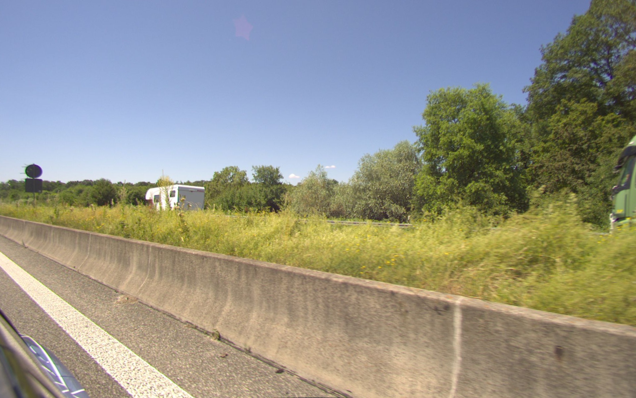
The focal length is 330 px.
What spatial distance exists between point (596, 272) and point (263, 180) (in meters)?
52.6

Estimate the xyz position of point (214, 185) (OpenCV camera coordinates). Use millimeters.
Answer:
(-23641, -2891, 79045)

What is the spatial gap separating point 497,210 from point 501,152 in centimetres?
489

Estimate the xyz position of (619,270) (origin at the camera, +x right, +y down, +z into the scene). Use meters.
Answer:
(2.27, 0.53, 2.45)

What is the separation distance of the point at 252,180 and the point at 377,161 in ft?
85.0

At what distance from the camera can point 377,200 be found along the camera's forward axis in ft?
118

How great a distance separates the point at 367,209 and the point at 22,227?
2728cm

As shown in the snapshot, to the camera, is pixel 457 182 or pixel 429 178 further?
pixel 429 178

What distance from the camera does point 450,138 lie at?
26.0m

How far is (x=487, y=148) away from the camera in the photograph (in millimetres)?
25862

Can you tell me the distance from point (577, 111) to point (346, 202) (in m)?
23.2

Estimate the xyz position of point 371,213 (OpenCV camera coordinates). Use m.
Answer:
(6.01, 1.53, 34.14)

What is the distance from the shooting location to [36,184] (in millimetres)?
18377

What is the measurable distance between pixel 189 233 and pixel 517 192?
2663 cm

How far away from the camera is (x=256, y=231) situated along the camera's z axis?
6.18 m

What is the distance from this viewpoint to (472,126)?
2554cm

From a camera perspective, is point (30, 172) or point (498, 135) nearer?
point (30, 172)

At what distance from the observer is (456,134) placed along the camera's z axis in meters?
27.2

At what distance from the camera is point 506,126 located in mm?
25762

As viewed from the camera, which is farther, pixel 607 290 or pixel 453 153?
pixel 453 153

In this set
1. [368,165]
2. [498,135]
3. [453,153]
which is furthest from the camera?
[368,165]

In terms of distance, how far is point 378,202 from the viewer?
34.8m

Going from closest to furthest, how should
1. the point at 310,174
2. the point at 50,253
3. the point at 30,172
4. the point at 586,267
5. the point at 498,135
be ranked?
the point at 586,267
the point at 50,253
the point at 30,172
the point at 498,135
the point at 310,174
